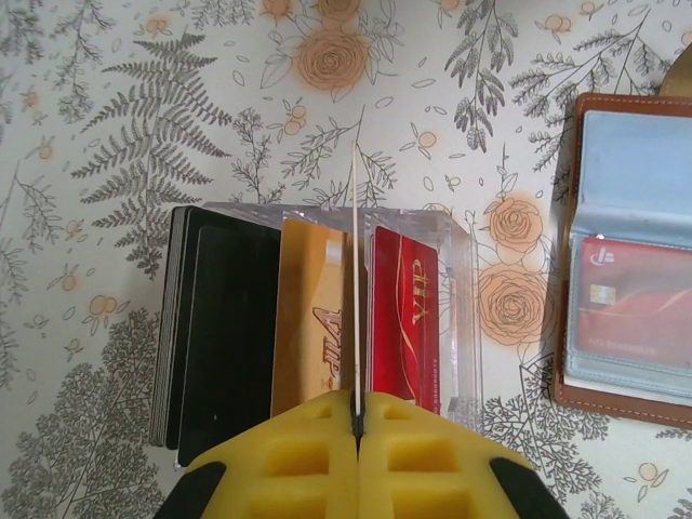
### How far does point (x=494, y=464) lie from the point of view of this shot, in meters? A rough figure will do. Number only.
0.06

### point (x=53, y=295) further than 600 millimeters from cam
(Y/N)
N

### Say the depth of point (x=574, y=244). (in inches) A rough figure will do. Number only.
8

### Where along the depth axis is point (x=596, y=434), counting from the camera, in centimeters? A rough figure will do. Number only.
19

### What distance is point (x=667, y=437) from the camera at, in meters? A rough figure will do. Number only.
0.19

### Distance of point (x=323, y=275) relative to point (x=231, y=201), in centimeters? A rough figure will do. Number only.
9

